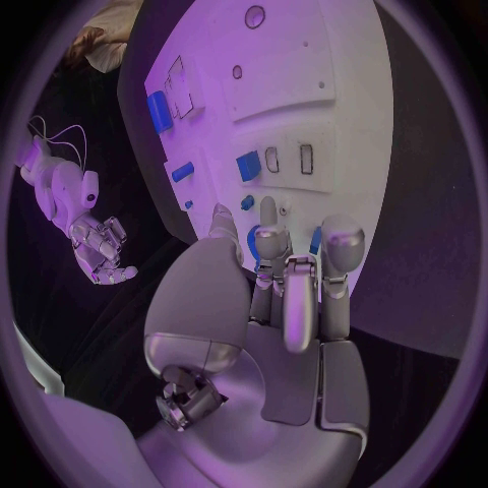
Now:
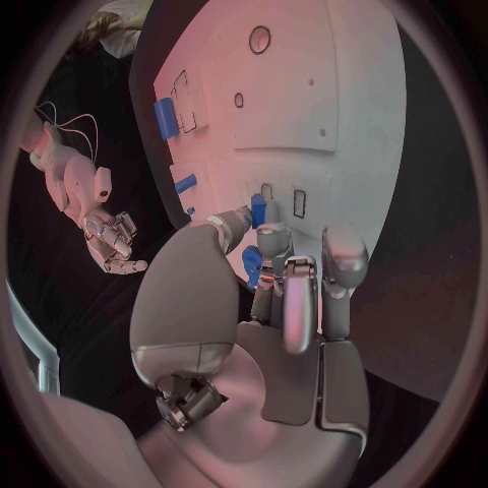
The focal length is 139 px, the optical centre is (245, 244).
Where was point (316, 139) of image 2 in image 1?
[316, 92]
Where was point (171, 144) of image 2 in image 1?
[164, 140]
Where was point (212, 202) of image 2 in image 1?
[212, 188]
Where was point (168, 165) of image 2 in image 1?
[162, 163]
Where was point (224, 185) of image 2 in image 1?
[223, 165]
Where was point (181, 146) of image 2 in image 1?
[176, 138]
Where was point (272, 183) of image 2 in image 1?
[277, 145]
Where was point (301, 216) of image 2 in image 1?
[309, 172]
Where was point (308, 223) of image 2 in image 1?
[317, 178]
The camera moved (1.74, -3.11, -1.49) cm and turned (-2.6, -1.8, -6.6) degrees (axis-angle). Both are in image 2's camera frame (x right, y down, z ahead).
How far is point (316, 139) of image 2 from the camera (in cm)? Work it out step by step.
Same point in image 1: (316, 92)
Lens distortion: too large to triangulate
Estimated depth ≈ 8.5 cm
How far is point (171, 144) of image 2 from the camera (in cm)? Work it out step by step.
Same point in image 1: (164, 140)
Lens distortion: too large to triangulate
Estimated depth ≈ 23.8 cm
